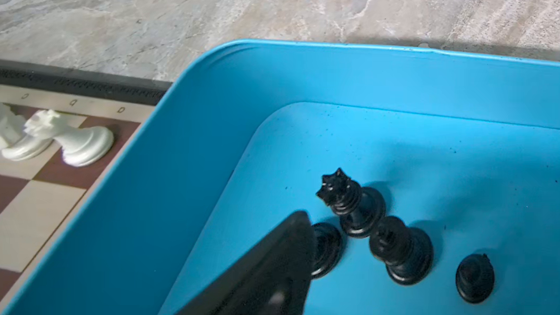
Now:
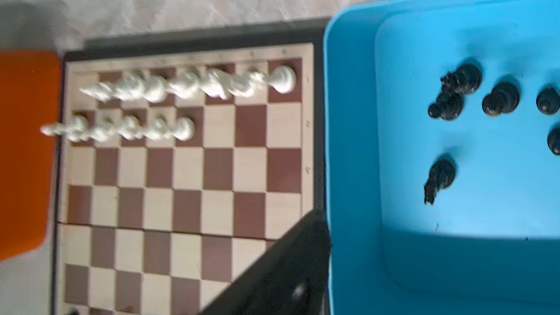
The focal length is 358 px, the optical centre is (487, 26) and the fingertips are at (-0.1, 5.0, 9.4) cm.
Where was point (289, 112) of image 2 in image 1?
[54, 203]
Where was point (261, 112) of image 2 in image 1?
[11, 191]
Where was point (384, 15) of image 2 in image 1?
[289, 97]
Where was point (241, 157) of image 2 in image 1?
out of view
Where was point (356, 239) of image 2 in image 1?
out of view
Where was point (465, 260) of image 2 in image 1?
out of view
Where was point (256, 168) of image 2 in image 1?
out of view
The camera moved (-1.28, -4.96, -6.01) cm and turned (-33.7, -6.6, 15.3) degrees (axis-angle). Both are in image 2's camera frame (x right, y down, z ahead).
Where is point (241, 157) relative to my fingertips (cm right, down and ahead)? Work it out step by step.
In image 1: out of view, so can't triangulate
Depth ≈ 27.6 cm
Right of the camera ≈ -19.1 cm
Down from the camera ≈ 9.6 cm
From the fingertips = (right, down, depth) − fingertips = (-19.1, 9.6, 27.6) − (-0.1, 5.0, 9.4) = (-19.0, 4.6, 18.2) cm
Between the fingers? no
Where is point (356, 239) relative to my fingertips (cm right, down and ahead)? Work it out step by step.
In image 1: out of view, so can't triangulate
Depth ≈ 22.6 cm
Right of the camera ≈ -8.4 cm
Down from the camera ≈ 12.7 cm
From the fingertips = (right, down, depth) − fingertips = (-8.4, 12.7, 22.6) − (-0.1, 5.0, 9.4) = (-8.3, 7.7, 13.2) cm
Between the fingers? no
